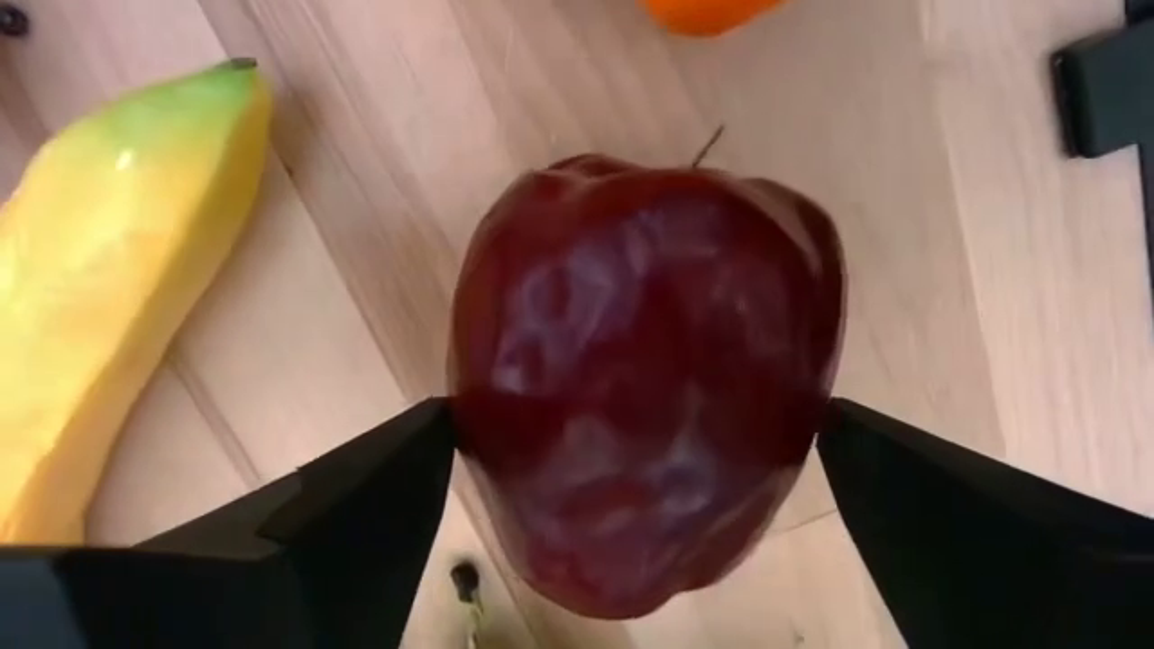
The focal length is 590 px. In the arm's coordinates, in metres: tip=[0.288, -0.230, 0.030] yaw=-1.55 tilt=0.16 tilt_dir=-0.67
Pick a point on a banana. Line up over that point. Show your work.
Banana: pixel (107, 287)
Going straight down, the gripper lands at: (635, 431)
Error right in the picture ≈ -0.092 m
Error up in the picture ≈ 0.028 m
Picture right, in the arm's axes = (cos(yaw), sin(yaw)) = (cos(-1.55), sin(-1.55)) = (0.021, -1.000)
Picture up, in the arm's axes = (-sin(yaw), cos(yaw)) = (1.000, 0.021)
Move = error right · picture right + error up · picture up = -0.092 · (0.021, -1.000) + 0.028 · (1.000, 0.021) = (0.026, 0.093) m
Goal = tip + move = (0.288, -0.230) + (0.026, 0.093) = (0.314, -0.137) m
Length of the move = √(0.026² + 0.093²) = 0.097 m
Lined up before moving (within 0.02 m)? 0.097 ≥ 0.02, so no
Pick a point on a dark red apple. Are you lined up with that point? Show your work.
Dark red apple: pixel (646, 370)
Going straight down, the gripper lands at: (635, 431)
Error right in the picture ≈ -0.003 m
Error up in the picture ≈ 0.019 m
Picture right, in the arm's axes = (cos(yaw), sin(yaw)) = (cos(-1.55), sin(-1.55)) = (0.021, -1.000)
Picture up, in the arm's axes = (-sin(yaw), cos(yaw)) = (1.000, 0.021)
Move = error right · picture right + error up · picture up = -0.003 · (0.021, -1.000) + 0.019 · (1.000, 0.021) = (0.019, 0.003) m
Goal = tip + move = (0.288, -0.230) + (0.019, 0.003) = (0.307, -0.227) m
Length of the move = √(0.019² + 0.003²) = 0.019 m
Lined up (within 0.02 m)? 0.019 < 0.02, so yes
